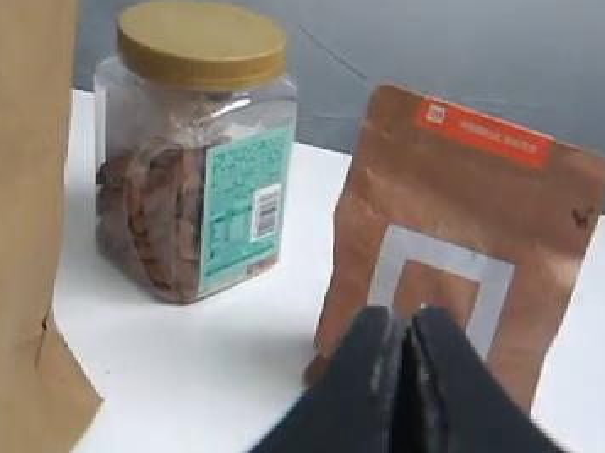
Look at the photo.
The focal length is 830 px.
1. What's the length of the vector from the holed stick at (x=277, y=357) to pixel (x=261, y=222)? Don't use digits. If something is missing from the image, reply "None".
None
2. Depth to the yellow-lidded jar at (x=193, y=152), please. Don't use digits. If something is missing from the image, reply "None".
Forty-nine centimetres.
